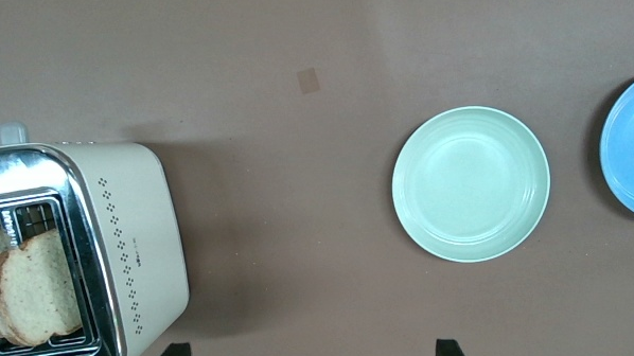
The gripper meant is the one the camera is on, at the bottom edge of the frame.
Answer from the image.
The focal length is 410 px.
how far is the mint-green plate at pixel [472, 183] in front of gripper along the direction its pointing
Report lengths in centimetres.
around 37.7 centimetres
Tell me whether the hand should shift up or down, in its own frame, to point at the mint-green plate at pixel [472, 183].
up
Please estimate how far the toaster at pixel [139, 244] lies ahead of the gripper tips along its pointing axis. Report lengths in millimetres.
around 282 millimetres
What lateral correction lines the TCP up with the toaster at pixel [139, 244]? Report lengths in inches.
8.4 inches left
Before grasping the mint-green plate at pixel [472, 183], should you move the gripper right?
yes
